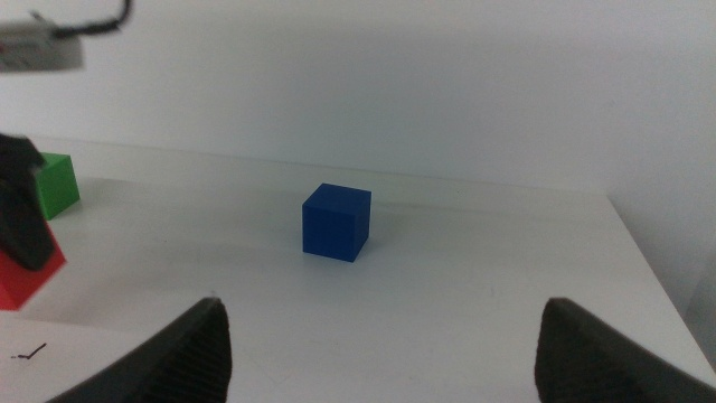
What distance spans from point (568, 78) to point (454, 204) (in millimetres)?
186

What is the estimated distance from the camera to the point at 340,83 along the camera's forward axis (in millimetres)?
605

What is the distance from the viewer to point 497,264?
1.535 ft

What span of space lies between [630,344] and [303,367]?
279mm

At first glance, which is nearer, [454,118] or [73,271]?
[73,271]

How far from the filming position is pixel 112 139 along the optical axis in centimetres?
69.3

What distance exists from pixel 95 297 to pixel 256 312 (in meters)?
0.129

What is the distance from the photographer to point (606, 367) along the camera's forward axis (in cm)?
8.9

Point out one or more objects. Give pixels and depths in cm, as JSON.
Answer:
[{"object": "green cube", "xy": [53, 184], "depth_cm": 50.8}]

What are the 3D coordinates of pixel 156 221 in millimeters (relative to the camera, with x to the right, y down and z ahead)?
(-198, 17, 516)

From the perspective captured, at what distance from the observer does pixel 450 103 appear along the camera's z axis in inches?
23.40

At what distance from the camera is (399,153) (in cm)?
63.2

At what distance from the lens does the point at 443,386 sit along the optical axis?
334 mm

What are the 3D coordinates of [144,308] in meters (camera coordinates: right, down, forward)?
(-0.159, 0.081, 0.394)

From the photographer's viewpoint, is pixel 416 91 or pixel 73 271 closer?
pixel 73 271

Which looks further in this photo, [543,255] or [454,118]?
[454,118]

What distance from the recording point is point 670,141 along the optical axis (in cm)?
57.2

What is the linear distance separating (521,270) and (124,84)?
1.739 feet
